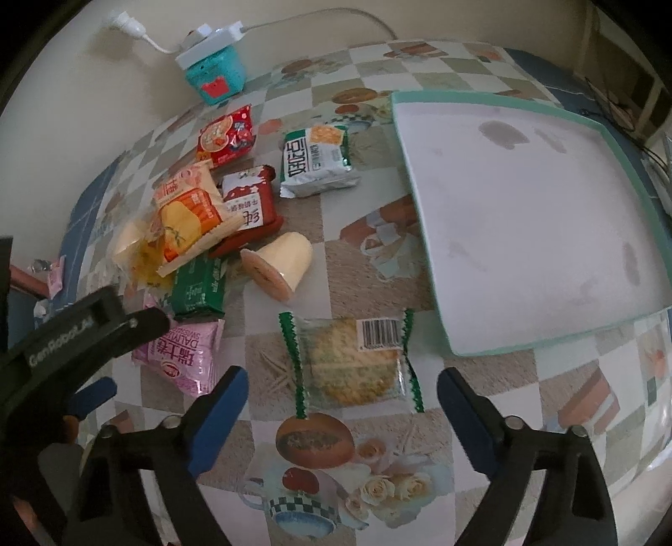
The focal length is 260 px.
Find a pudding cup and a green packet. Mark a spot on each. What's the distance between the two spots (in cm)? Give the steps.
Pudding cup: pixel (279, 265), depth ≈ 14.5 cm
Green packet: pixel (200, 290), depth ≈ 16.4 cm
Offset across the image ≈ 6.6 cm
Depth offset = 16.4 - 14.5 = 1.9 cm
Straight-line distance = √(offset across the image² + depth offset²) = √(6.6² + 1.9²) = 6.9 cm
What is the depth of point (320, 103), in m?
0.239
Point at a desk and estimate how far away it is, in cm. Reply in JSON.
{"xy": [336, 269], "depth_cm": 17.7}
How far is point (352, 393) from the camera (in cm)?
13.3
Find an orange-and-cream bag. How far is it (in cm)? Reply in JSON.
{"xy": [189, 219], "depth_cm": 14.1}
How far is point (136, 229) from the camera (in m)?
0.197
